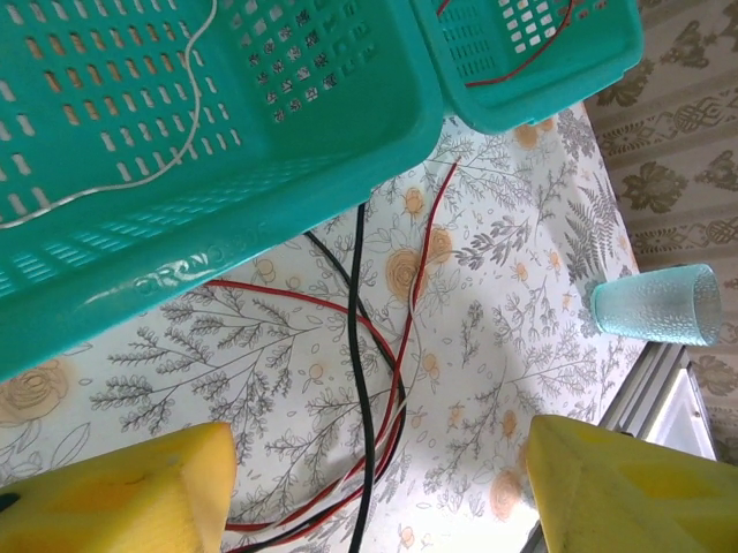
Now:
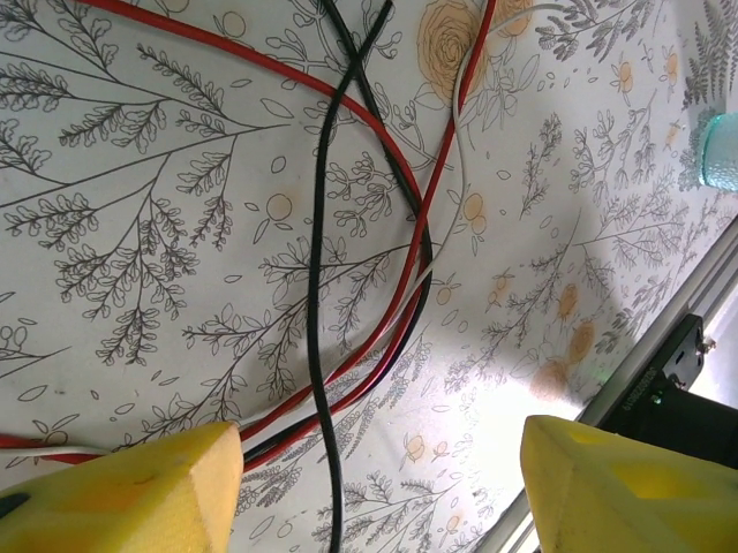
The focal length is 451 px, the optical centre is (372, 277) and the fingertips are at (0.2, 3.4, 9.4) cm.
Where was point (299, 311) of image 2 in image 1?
[327, 433]
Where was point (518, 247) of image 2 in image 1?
[464, 386]
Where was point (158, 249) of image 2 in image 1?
[255, 398]
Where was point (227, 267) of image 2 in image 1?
[289, 407]
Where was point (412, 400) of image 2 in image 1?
[401, 498]
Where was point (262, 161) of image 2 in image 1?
[307, 347]
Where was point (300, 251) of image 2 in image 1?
[327, 396]
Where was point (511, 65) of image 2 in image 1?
[442, 277]
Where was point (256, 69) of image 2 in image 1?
[304, 302]
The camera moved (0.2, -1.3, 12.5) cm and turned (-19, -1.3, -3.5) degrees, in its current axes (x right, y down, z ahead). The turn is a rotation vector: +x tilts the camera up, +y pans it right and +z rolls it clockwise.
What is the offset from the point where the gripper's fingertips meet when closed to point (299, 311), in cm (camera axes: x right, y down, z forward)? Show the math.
In image 1: (327, 433)
Lens distortion: small
Corrected for the turn = (327, 433) rotated by (19, 1.3, 3.5) degrees = (335, 275)
Shift in x = 335 - 299 = 36 px
Pixels from centre = 335 - 372 = -37 px
Depth = (focal length × move right - pixels from centre × move ahead) / shift = (451 × 0.2 - (-37) × 12.5) / 36 = (90.2 - (-462.5)) / 36 = 552.7 / 36 = 15.4 cm
Right of the camera = (x - centre x) × depth / focal length = (299 - 372) × 15.4 / 451 = -2.5 cm
Down from the camera = (y - centre y) × depth / focal length = (311 - 277) × 15.4 / 451 = 1.2 cm
Offset = (right, down, depth) - fingertips = (-2.5, 1.2, 15.4) - (0.2, 3.4, 9.4) = (-2.7, -2.2, 6.0) cm
Between the fingers? no
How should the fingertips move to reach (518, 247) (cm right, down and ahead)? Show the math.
In image 1: (464, 386)
Lens distortion: small
Corrected for the turn = (464, 386) rotated by (19, 1.3, 3.5) degrees = (470, 240)
Shift in x = 470 - 518 = -48 px
Pixels from centre = 470 - 372 = 98 px
Depth = (focal length × move right - pixels from centre × move ahead) / shift = (451 × 0.2 - 98 × 12.5) / (-48) = (90.2 - 1225) / (-48) = -1134.8 / (-48) = 23.6 cm
Right of the camera = (x - centre x) × depth / focal length = (518 - 372) × 23.6 / 451 = 7.6 cm
Down from the camera = (y - centre y) × depth / focal length = (247 - 277) × 23.6 / 451 = -1.6 cm
Offset = (right, down, depth) - fingertips = (7.6, -1.6, 23.6) - (0.2, 3.4, 9.4) = (7.4, -5.0, 14.2) cm
Between the fingers? no
